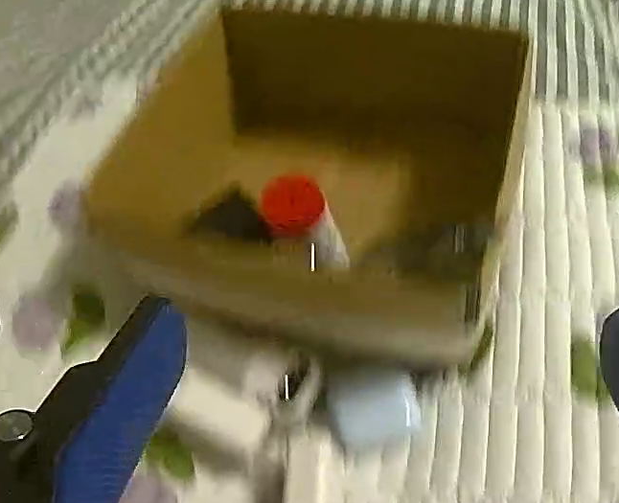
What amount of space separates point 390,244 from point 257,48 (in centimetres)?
16.1

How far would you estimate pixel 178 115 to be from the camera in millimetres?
347

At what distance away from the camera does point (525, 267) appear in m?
0.33

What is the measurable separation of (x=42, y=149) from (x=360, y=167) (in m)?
0.25

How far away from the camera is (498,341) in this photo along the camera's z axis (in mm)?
311

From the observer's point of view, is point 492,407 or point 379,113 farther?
point 379,113

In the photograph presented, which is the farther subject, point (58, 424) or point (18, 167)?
point (18, 167)

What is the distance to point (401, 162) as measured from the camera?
38.9 cm

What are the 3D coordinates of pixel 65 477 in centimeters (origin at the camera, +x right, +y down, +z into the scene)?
(-3.5, 3.3, 7.5)

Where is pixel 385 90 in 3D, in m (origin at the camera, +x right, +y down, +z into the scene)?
(0.050, -0.106, 0.377)

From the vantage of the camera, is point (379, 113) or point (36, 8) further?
point (36, 8)

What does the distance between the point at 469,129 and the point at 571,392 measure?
18.6cm

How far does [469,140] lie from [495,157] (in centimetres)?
2.3

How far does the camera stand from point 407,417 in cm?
29.5

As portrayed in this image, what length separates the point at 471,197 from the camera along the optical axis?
360 mm

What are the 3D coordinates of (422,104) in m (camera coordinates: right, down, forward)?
(0.074, -0.096, 0.375)

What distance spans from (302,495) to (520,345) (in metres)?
0.14

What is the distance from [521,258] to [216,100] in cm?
22.0

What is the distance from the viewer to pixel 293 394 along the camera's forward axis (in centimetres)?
29.1

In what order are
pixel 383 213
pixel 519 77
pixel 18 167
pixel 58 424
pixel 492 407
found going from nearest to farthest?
1. pixel 58 424
2. pixel 492 407
3. pixel 519 77
4. pixel 383 213
5. pixel 18 167

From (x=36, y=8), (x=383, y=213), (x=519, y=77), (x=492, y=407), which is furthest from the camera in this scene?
(x=36, y=8)

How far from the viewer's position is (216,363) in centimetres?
30.7

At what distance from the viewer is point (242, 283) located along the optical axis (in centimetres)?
27.9
